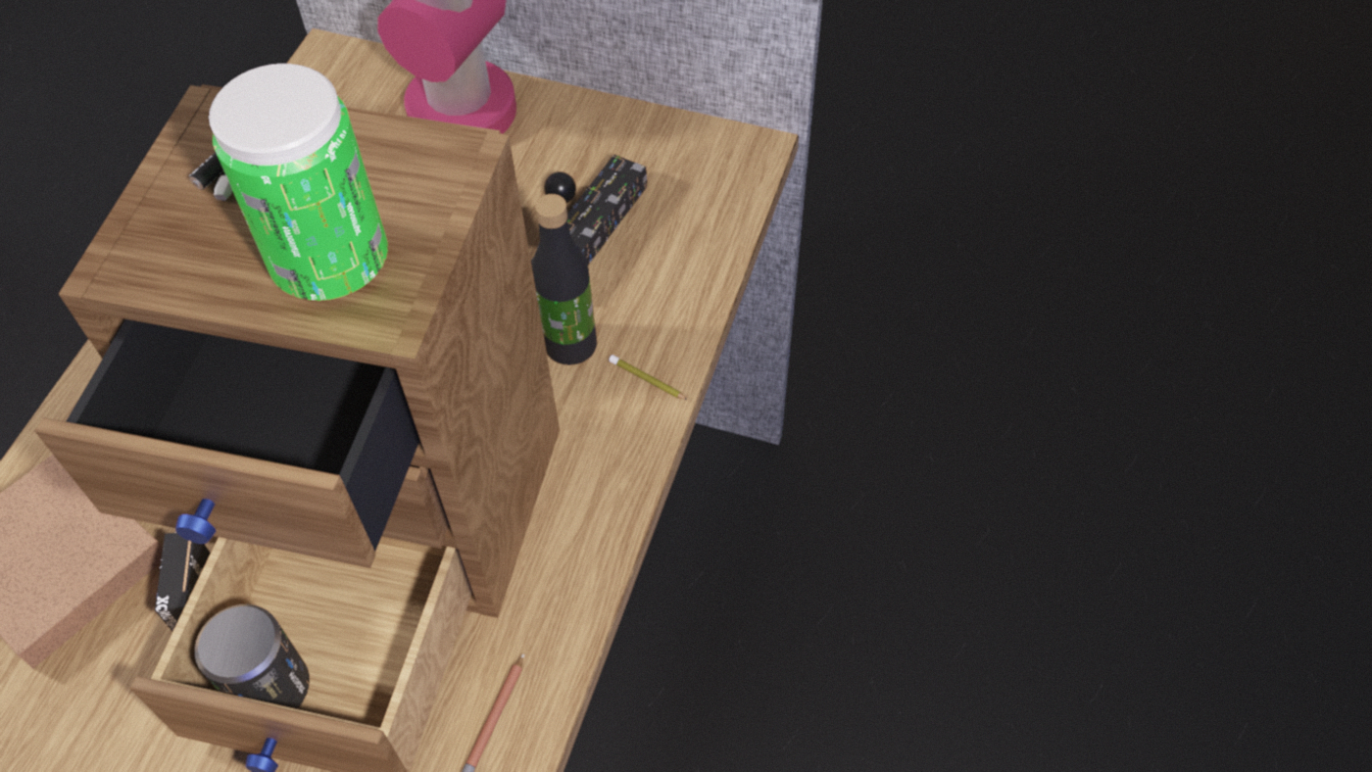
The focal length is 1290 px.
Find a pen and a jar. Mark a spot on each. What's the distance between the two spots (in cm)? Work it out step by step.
Pen: pixel (493, 716), depth ≈ 120.8 cm
Jar: pixel (299, 180), depth ≈ 83.5 cm
Difference across the image ≈ 44.8 cm
Depth difference = 120.8 − 83.5 = 37.3 cm
Distance = √(difference across the image² + depth difference²) = √(44.8² + 37.3²) = 58.3 cm
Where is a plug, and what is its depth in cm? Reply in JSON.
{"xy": [222, 188], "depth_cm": 99.2}
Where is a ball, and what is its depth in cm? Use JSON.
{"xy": [561, 185], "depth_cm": 155.1}
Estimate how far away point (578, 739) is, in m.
1.969
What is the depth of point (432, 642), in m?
1.170
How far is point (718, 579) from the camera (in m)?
2.117
